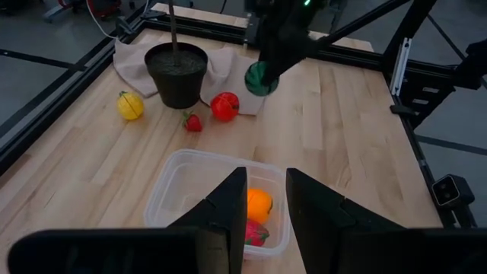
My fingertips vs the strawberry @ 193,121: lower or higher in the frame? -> The fingertips are lower in the frame.
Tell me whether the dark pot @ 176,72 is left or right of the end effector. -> Easy: left.
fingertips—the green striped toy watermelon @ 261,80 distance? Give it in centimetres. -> Looks like 33.4cm.
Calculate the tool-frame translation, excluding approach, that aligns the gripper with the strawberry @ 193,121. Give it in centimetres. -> Go 11.1cm to the left and 7.5cm down.
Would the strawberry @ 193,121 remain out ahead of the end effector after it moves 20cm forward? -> Yes.
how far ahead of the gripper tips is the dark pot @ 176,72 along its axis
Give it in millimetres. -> 386mm or so.
